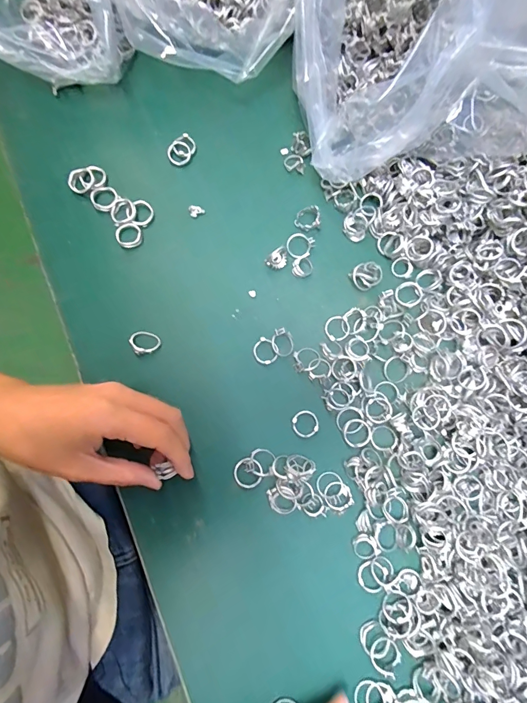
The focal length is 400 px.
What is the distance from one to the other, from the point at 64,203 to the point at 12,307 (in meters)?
0.94

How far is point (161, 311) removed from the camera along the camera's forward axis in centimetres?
33.6

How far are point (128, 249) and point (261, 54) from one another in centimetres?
20.4

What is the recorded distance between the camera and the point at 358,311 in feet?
1.09

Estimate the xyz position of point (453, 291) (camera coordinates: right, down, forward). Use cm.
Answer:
(15.8, -4.9, 33.2)

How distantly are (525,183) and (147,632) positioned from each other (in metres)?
0.51

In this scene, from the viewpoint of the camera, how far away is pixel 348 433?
12.42 inches

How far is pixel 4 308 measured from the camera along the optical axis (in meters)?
1.12

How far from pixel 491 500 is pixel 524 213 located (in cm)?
22.8

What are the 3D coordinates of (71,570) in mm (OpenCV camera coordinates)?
(-168, 191, 349)

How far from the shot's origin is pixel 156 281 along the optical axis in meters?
0.34

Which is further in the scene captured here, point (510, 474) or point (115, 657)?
point (115, 657)

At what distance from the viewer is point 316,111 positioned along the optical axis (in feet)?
1.04

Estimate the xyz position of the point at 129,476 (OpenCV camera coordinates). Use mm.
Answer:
(-89, 83, 264)

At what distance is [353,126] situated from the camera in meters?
0.36

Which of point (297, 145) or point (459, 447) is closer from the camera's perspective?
point (459, 447)

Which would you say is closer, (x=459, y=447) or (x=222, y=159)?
(x=459, y=447)

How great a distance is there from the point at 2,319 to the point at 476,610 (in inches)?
49.19

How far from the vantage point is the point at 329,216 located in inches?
14.23

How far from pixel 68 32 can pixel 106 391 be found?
34.5 cm

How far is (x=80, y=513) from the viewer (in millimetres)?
386
